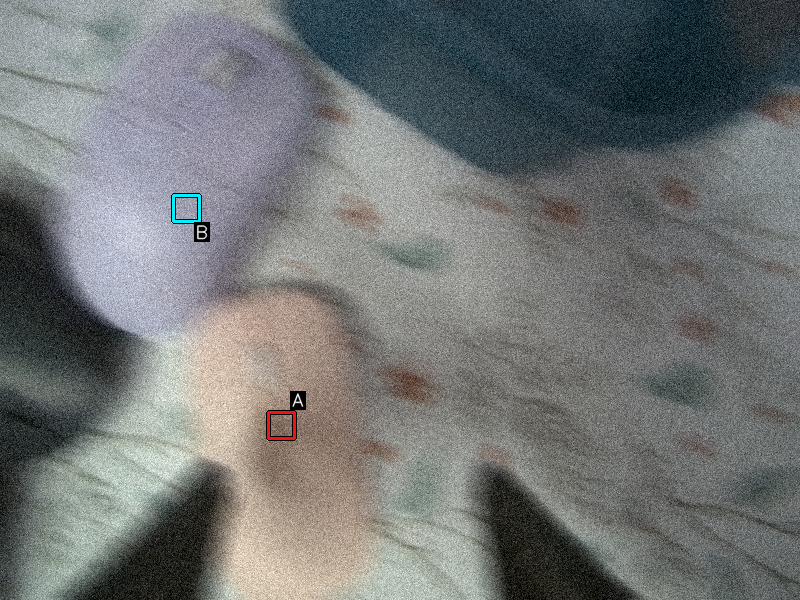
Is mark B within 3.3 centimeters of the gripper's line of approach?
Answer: Nope
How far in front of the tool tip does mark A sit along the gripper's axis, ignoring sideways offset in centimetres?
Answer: 2.5 centimeters
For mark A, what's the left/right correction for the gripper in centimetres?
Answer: Left 2.6 centimeters
